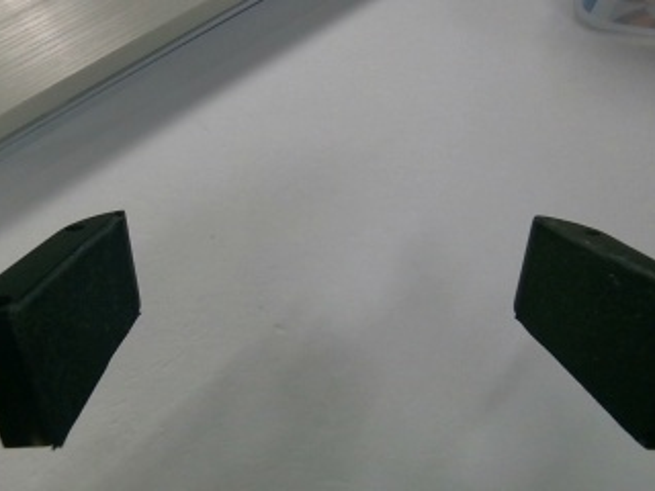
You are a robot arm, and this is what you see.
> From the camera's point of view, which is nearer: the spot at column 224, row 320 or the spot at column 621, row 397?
The spot at column 621, row 397
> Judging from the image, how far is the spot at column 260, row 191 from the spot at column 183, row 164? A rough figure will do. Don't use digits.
Thirty-six millimetres
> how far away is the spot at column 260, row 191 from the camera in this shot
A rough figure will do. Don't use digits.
One hundred seventy millimetres
